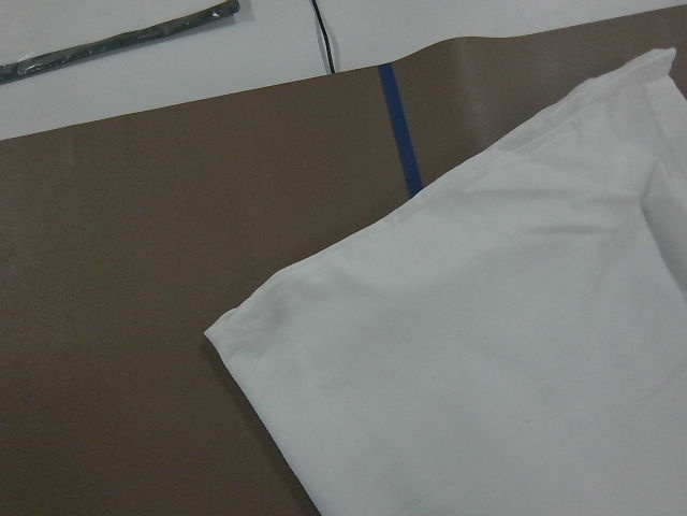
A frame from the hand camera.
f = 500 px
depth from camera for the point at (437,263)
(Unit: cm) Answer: about 31.2cm
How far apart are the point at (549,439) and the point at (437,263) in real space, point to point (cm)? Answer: about 11.7cm
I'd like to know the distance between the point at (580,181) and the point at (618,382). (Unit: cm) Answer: about 12.7cm
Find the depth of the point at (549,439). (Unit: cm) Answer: about 27.6cm
